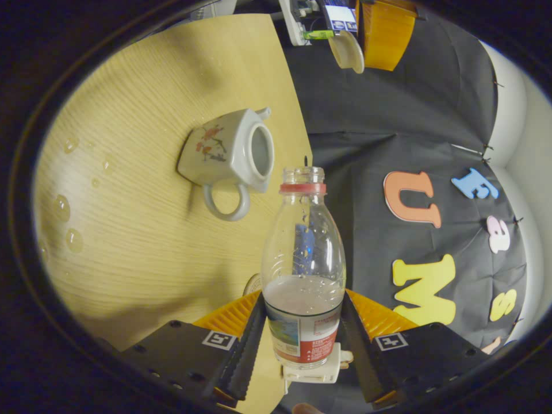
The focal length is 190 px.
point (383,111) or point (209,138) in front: point (209,138)
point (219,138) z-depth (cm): 15
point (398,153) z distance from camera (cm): 84
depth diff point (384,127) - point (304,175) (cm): 79
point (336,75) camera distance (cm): 70
